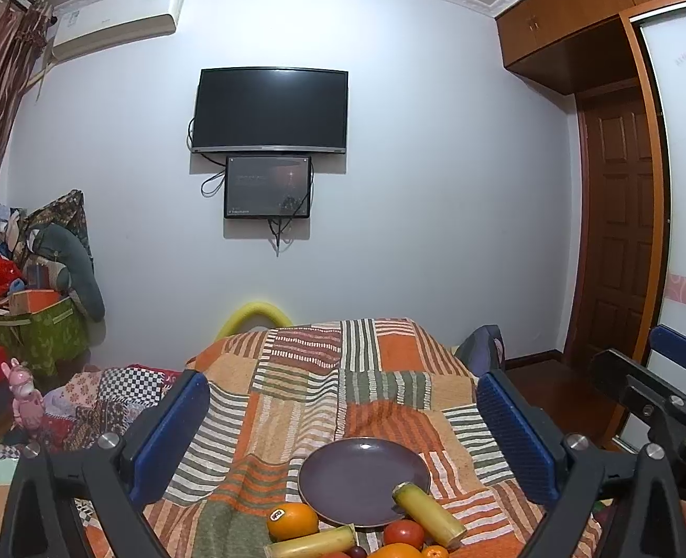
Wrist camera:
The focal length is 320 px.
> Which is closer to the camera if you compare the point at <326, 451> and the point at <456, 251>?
point at <326, 451>
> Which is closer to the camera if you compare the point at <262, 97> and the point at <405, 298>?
point at <262, 97>
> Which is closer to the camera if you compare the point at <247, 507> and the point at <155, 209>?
point at <247, 507>
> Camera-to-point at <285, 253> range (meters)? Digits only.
1.53
